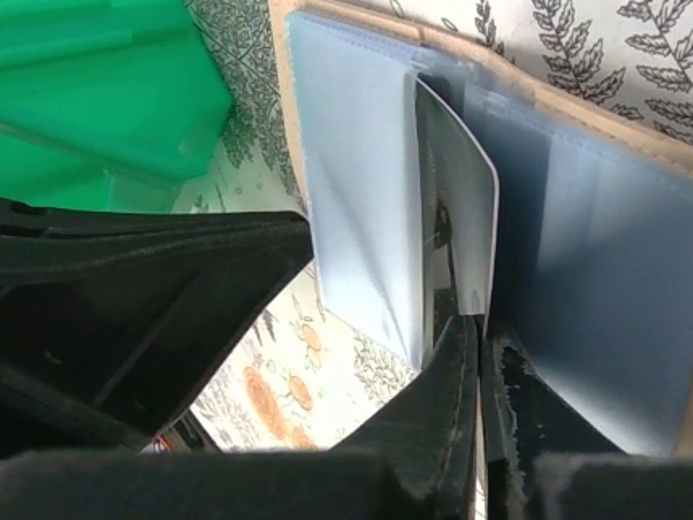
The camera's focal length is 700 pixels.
Q: I'd like the distance from the camera to the credit card at (459, 213).
A: 15.1cm.
Q: How far is the spot at (5, 339) to the credit card at (459, 213)?
A: 12.5cm.
Q: how far away is the spot at (247, 323) from the camera in this shot
A: 23.2cm.
Q: What distance separates the spot at (577, 315) from the spot at (104, 230)?
A: 14.1cm.
Q: The spot at (671, 160) vs the spot at (412, 25), which is nearer the lens?
A: The spot at (671, 160).
